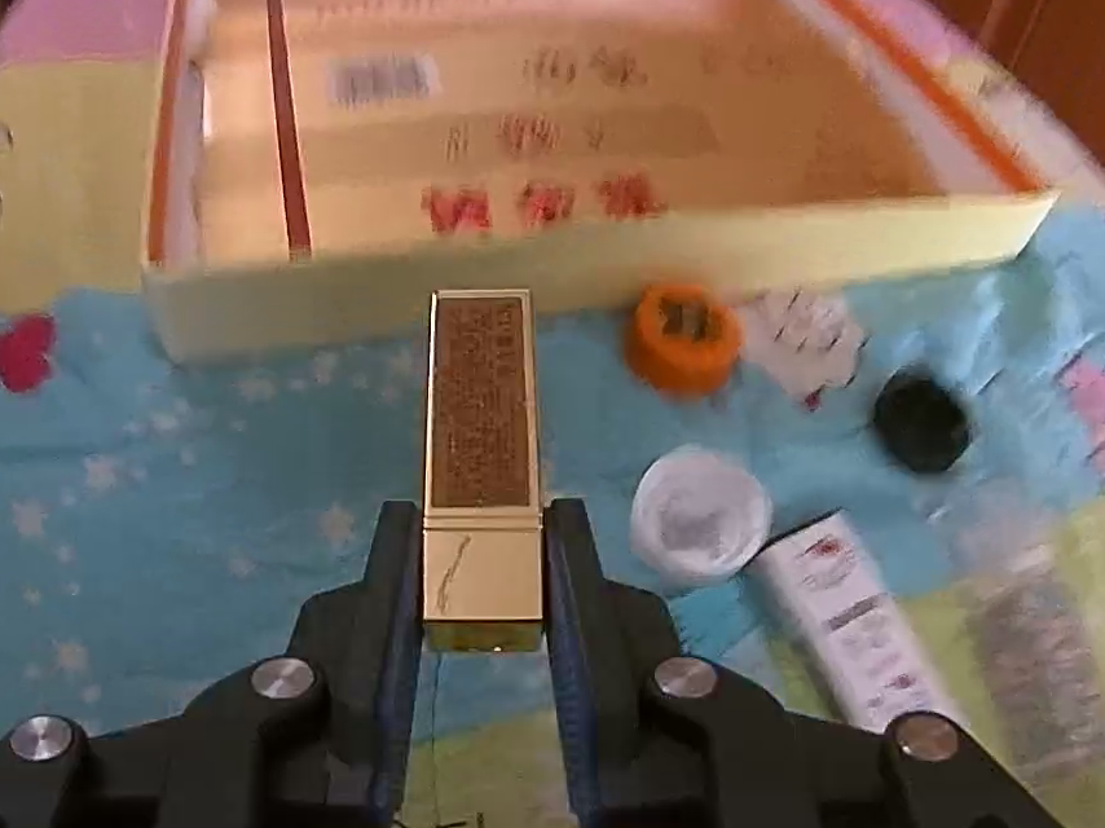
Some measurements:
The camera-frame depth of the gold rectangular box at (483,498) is 5 in.
